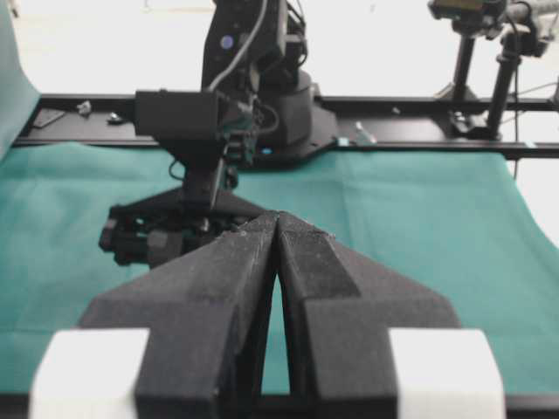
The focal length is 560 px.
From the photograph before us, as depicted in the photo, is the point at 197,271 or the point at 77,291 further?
the point at 77,291

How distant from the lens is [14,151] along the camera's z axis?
2.301ft

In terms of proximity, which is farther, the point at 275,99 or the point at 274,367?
the point at 275,99

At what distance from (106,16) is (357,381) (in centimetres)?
361.8

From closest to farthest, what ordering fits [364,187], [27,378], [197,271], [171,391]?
[171,391], [197,271], [27,378], [364,187]

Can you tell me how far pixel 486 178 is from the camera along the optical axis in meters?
0.670

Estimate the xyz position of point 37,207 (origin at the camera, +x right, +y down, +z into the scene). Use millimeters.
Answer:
(-256, 1, 613)

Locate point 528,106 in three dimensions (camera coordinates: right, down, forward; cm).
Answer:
(40.7, -15.7, 86.8)

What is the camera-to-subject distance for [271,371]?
43.4 centimetres

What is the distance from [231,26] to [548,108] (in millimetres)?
599

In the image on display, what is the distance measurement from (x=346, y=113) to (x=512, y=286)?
0.404 meters

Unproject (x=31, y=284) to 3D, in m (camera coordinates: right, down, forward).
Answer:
(-0.221, 0.073, 0.514)

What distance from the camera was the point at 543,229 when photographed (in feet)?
1.978

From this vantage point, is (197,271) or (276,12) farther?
(276,12)

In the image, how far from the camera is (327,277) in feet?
0.221

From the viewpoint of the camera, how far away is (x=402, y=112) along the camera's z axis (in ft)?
2.759

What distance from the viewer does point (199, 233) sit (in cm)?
40.8

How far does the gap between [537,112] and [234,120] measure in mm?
641

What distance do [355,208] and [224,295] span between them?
1.866 ft

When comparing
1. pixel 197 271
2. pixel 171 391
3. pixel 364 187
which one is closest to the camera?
pixel 171 391

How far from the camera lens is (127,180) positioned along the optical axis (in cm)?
66.1

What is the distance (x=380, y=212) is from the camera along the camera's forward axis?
24.09 inches

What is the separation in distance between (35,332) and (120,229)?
0.131 m
